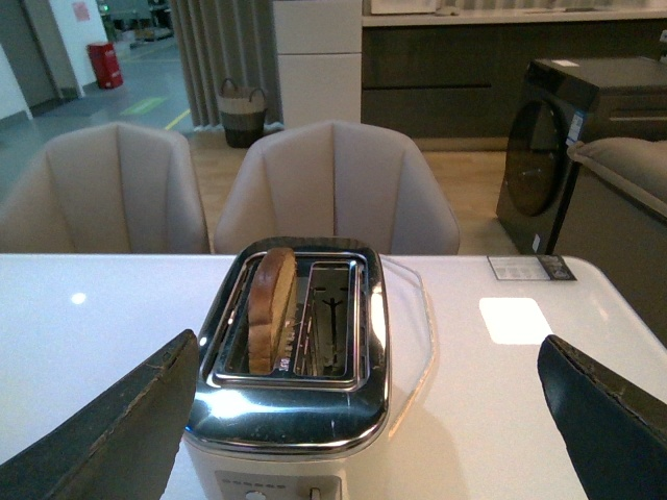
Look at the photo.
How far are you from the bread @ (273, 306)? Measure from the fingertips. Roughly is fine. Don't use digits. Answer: Two hundred nineteen millimetres.
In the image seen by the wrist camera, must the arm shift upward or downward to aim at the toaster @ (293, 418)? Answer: Down.
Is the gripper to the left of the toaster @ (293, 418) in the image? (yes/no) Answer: No.
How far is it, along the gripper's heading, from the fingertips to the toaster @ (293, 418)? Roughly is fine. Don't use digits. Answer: One hundred one millimetres.
